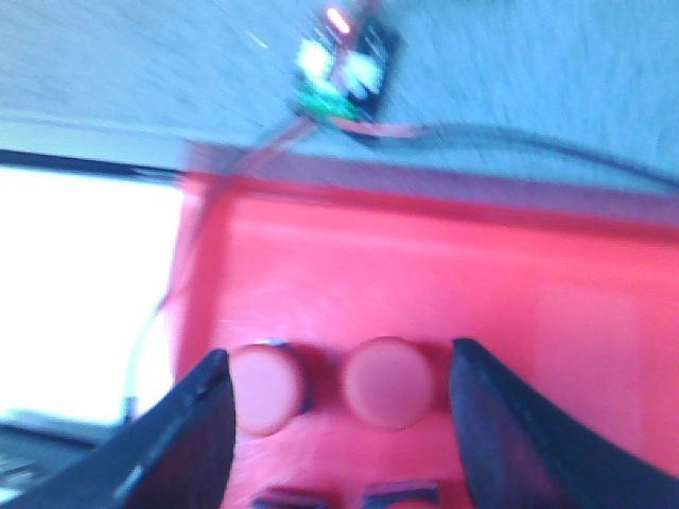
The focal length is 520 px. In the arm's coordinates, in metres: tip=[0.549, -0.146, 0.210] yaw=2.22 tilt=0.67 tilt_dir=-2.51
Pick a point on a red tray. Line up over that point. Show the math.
Red tray: pixel (324, 267)
Where the gripper would land: (345, 397)
Gap right in the image ~ -0.010 m
Gap up in the image ~ 0.074 m
Image right, in the arm's axes = (cos(yaw), sin(yaw)) = (cos(2.22), sin(2.22)) = (-0.605, 0.797)
Image up, in the arm's axes = (-sin(yaw), cos(yaw)) = (-0.797, -0.605)
Move = gap right * image right + gap up * image up = -0.010 * (-0.605, 0.797) + 0.074 * (-0.797, -0.605) = (-0.053, -0.053) m
Goal = tip + move = (0.549, -0.146) + (-0.053, -0.053) = (0.496, -0.199) m
Distance to move = sqrt((-0.053)**2 + (-0.053)**2) = 0.075 m
Already lined up (within 0.02 m)? 0.075 >= 0.02, so no
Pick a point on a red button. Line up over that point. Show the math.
Red button: pixel (387, 376)
Where the gripper would land: (345, 397)
Gap right in the image ~ 0.017 m
Gap up in the image ~ 0.008 m
Image right, in the arm's axes = (cos(yaw), sin(yaw)) = (cos(2.22), sin(2.22)) = (-0.605, 0.797)
Image up, in the arm's axes = (-sin(yaw), cos(yaw)) = (-0.797, -0.605)
Move = gap right * image right + gap up * image up = 0.017 * (-0.605, 0.797) + 0.008 * (-0.797, -0.605) = (-0.017, 0.009) m
Goal = tip + move = (0.549, -0.146) + (-0.017, 0.009) = (0.532, -0.137) m
Distance to move = sqrt((-0.017)**2 + 0.009**2) = 0.019 m
Already lined up (within 0.02 m)? 0.019 < 0.02, so yes
